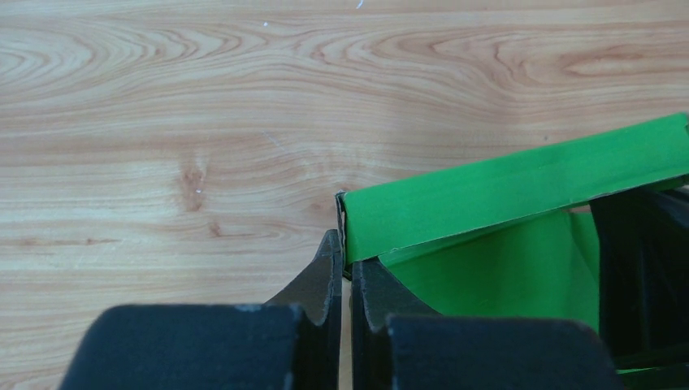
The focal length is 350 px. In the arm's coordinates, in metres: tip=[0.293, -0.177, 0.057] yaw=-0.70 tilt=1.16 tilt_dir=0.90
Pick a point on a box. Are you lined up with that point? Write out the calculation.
Box: pixel (513, 191)
Spot straight below the gripper: (347, 239)
Offset right in the picture ≈ 0.056 m
Offset up in the picture ≈ 0.010 m
Picture right, in the arm's axes = (cos(yaw), sin(yaw)) = (cos(-0.70), sin(-0.70)) = (0.765, -0.644)
Picture up, in the arm's axes = (-sin(yaw), cos(yaw)) = (0.644, 0.765)
Move = offset right × picture right + offset up × picture up = 0.056 × (0.765, -0.644) + 0.010 × (0.644, 0.765) = (0.049, -0.028) m
New position = tip + move = (0.293, -0.177) + (0.049, -0.028) = (0.342, -0.205) m
Length of the move = √(0.049² + (-0.028)²) = 0.056 m
Lined up (within 0.02 m)? 0.056 ≥ 0.02, so no
